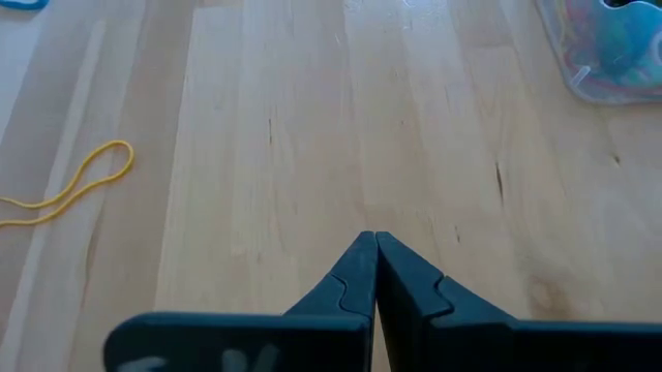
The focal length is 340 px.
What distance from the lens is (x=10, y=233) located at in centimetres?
23.2

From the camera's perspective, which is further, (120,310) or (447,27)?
(447,27)

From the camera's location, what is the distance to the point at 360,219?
0.749 ft

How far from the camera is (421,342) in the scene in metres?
0.061

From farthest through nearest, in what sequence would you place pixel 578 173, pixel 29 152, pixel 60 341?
1. pixel 29 152
2. pixel 578 173
3. pixel 60 341

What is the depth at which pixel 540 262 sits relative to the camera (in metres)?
0.213

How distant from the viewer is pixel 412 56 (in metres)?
0.281

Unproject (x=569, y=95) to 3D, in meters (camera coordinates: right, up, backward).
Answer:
(0.185, 0.074, -0.261)

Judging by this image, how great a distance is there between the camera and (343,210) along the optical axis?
231mm

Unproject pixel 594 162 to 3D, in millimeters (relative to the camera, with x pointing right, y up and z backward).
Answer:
(187, 19, -238)

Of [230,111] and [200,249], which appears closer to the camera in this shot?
[200,249]

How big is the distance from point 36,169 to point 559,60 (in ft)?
1.384

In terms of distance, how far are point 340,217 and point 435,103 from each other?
0.119 metres

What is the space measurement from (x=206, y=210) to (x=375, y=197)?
11.9 centimetres

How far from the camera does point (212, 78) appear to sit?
0.279 metres

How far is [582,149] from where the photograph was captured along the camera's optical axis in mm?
242

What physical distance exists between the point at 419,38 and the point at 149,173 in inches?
9.66

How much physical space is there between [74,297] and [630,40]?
0.437m

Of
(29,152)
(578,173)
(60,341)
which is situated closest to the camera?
(60,341)

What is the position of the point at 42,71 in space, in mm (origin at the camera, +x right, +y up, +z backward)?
(-253, 103, -288)

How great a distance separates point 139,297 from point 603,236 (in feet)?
0.999

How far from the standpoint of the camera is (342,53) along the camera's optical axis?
285 mm

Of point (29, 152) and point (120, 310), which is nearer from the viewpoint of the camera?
point (120, 310)
